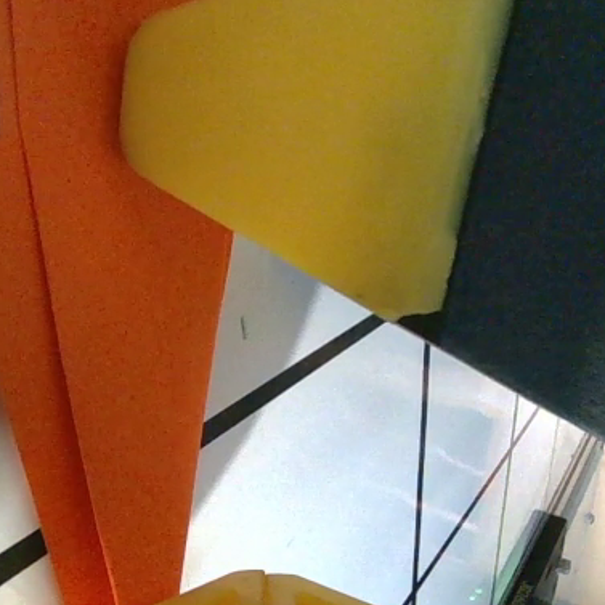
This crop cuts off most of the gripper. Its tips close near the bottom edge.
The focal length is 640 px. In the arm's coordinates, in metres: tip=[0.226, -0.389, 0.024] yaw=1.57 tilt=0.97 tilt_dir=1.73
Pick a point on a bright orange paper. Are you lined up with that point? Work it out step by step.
Bright orange paper: at (137, 263)
Spot straight below the gripper: (193, 572)
Offset right in the picture ≈ -0.011 m
Offset up in the picture ≈ 0.050 m
Picture right, in the arm's axes = (cos(yaw), sin(yaw)) = (cos(1.57), sin(1.57)) = (0.001, 1.000)
Picture up, in the arm's axes = (-sin(yaw), cos(yaw)) = (-1.000, 0.001)
Move = offset right · picture right + offset up · picture up = -0.011 · (0.001, 1.000) + 0.050 · (-1.000, 0.001) = (-0.050, -0.011) m
Goal = tip + move = (0.226, -0.389) + (-0.050, -0.011) = (0.176, -0.400) m
Length of the move = √((-0.050)² + (-0.011)²) = 0.051 m
Lined up (within 0.02 m)? 0.051 ≥ 0.02, so no
